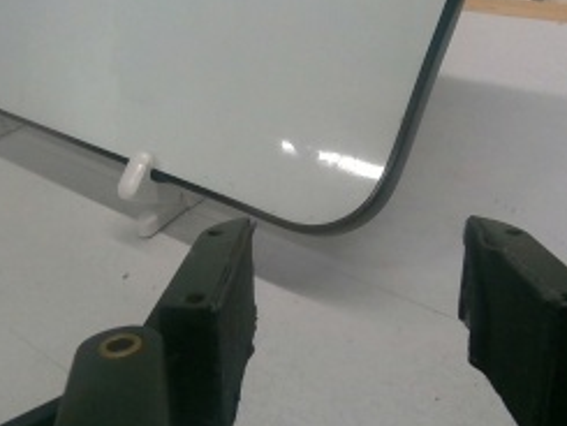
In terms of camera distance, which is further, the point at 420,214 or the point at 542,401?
the point at 420,214

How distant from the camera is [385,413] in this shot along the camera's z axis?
0.160 m

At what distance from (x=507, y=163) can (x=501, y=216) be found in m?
0.042

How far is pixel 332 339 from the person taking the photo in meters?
0.186

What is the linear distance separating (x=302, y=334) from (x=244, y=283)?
0.105 m

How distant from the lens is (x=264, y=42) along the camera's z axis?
0.212 metres

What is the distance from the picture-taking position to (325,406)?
166 millimetres

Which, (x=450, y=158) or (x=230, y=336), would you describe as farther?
(x=450, y=158)

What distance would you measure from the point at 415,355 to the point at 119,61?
7.69 inches

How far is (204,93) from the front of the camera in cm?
22.3

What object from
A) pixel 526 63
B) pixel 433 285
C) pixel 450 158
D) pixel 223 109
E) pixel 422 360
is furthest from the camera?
pixel 526 63

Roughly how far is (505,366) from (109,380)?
0.062 m

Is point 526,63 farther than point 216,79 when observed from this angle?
Yes

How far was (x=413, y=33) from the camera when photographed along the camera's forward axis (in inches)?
7.10

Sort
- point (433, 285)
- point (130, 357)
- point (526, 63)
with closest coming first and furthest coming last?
point (130, 357) < point (433, 285) < point (526, 63)

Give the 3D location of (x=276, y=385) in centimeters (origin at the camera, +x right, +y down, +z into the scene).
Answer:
(-0.2, 6.0, 17.4)

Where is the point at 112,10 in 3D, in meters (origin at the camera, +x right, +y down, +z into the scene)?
(-0.087, -0.103, 0.265)

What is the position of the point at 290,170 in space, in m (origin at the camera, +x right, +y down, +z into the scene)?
(0.003, -0.016, 0.196)

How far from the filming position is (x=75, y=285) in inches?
8.93

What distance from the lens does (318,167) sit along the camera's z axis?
0.625 ft

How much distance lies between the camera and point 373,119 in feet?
0.599

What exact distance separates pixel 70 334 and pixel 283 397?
9.3 cm

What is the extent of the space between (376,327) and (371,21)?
0.115m
